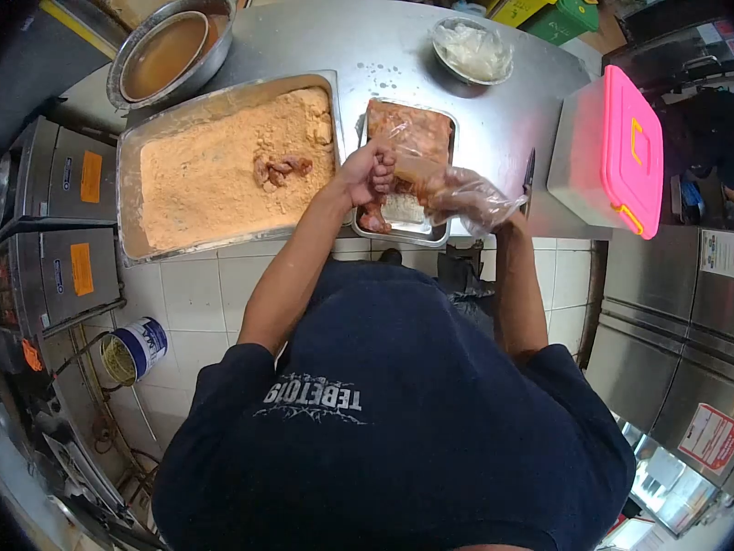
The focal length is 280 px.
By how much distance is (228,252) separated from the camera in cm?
131.3

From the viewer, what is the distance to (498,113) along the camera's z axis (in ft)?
1.962

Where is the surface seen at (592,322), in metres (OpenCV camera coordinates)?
(1.591, 0.333, 1.515)

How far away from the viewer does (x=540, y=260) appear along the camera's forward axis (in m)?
1.520

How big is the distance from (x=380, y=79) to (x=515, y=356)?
0.632 m

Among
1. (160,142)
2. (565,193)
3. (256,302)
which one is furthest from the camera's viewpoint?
(565,193)

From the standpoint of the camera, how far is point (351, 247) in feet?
4.475

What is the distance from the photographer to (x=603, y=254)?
136.4cm

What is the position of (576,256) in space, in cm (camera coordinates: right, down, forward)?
(144.7, -13.4, 156.9)

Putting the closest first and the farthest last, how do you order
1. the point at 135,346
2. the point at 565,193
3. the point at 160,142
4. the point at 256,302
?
the point at 256,302, the point at 160,142, the point at 565,193, the point at 135,346

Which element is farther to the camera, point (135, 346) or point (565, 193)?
point (135, 346)

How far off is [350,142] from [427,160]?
17.0cm

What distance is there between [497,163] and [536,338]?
0.460 metres

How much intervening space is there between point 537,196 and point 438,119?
0.329 metres

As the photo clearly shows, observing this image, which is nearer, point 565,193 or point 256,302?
point 256,302

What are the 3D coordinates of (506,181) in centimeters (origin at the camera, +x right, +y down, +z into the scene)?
(34.6, -23.6, 61.7)

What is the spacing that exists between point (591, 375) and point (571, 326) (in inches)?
16.88

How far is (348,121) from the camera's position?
555mm

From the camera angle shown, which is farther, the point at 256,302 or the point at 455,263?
the point at 455,263

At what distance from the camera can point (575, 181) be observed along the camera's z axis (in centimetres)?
54.1

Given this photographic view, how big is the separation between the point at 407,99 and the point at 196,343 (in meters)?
1.502

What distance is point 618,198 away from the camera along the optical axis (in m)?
0.393

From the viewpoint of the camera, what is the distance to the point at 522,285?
35.2 cm
